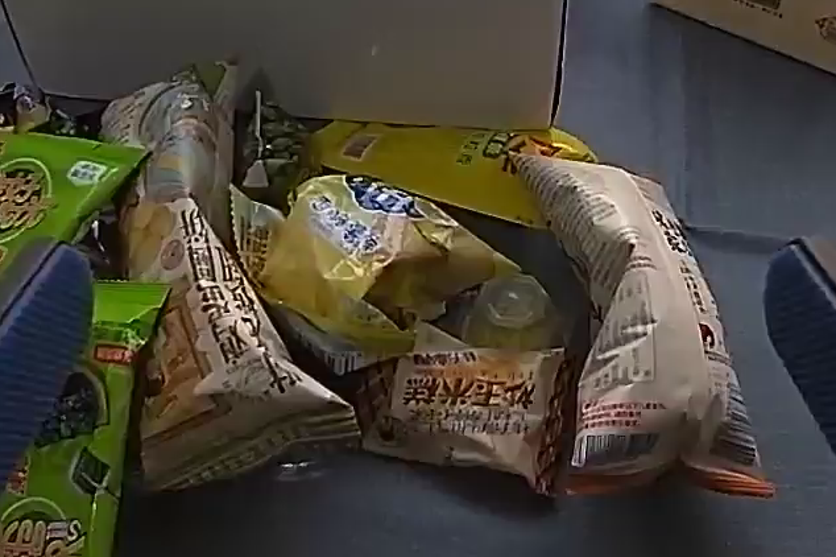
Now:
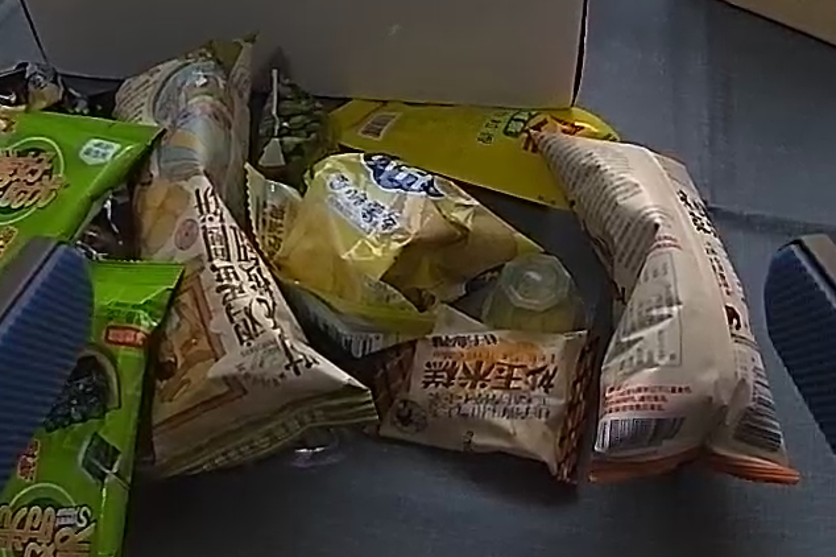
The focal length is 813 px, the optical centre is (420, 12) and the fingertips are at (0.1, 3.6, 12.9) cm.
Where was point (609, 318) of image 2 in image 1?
[586, 336]
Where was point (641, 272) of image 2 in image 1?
[616, 291]
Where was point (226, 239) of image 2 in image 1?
[211, 259]
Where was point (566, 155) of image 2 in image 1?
[543, 176]
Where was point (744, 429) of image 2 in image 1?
[719, 444]
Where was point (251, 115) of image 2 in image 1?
[235, 137]
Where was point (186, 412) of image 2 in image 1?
[173, 428]
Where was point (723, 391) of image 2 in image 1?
[697, 407]
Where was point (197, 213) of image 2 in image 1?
[182, 234]
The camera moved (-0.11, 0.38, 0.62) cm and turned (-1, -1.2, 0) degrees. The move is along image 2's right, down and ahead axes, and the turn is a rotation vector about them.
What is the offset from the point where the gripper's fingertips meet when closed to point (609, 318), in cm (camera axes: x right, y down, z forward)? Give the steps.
Same point in image 1: (586, 336)
Lens distortion: too large to triangulate
Depth by eye ≈ 29.2 cm
Right of the camera ≈ 7.3 cm
Down from the camera ≈ 11.8 cm
Offset = (right, down, depth) − fingertips = (7.3, 11.8, 29.2) − (0.1, 3.6, 12.9) = (7.2, 8.2, 16.3) cm
If I closed now, would that point be between the fingertips? no
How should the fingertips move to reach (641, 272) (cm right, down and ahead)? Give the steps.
Same point in image 1: (616, 291)
Lens distortion: too large to triangulate
Depth by eye ≈ 25.7 cm
Right of the camera ≈ 7.5 cm
Down from the camera ≈ 8.7 cm
Offset = (right, down, depth) − fingertips = (7.5, 8.7, 25.7) − (0.1, 3.6, 12.9) = (7.4, 5.1, 12.8) cm
If I closed now, would that point be between the fingertips? no
